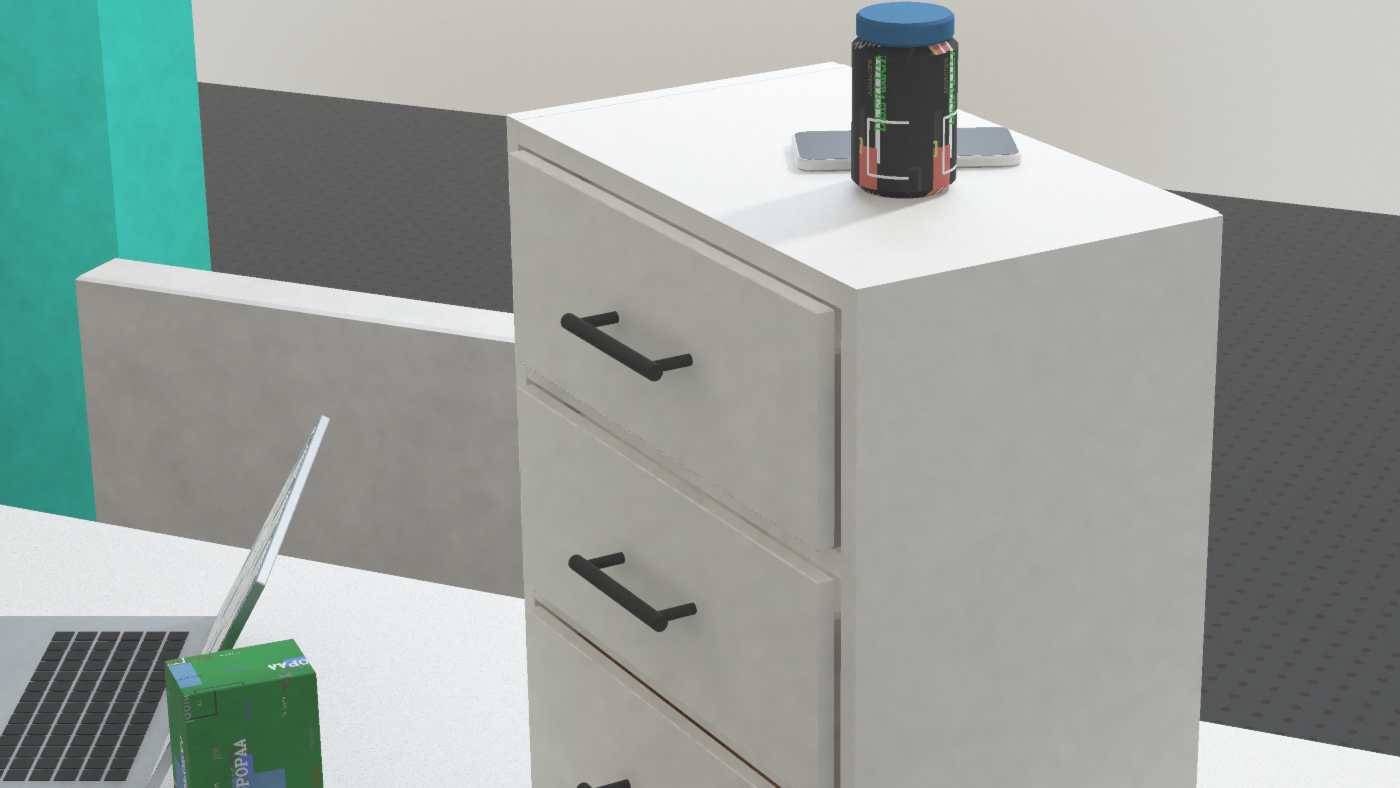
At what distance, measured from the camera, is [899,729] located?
188.2cm

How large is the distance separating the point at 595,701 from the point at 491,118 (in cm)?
517.3

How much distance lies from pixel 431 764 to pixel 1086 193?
2.430ft

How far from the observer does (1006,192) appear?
1942 millimetres

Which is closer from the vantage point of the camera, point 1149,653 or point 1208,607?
point 1149,653

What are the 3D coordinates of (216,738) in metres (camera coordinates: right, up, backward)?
(-0.334, -0.238, -2.152)

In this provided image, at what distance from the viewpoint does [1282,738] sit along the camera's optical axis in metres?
2.388

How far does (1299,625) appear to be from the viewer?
456.0cm

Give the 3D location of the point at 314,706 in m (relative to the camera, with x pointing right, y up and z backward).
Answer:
(-0.269, -0.218, -2.173)

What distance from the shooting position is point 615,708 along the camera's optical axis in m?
2.128

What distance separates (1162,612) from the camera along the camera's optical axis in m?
1.963

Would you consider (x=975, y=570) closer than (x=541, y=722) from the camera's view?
Yes

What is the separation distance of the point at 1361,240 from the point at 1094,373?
454.6 centimetres

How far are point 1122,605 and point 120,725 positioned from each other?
0.859m

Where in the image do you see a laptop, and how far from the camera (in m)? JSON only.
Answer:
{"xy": [114, 674], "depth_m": 2.494}

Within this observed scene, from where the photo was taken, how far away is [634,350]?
6.368ft

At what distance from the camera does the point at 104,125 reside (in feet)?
15.468
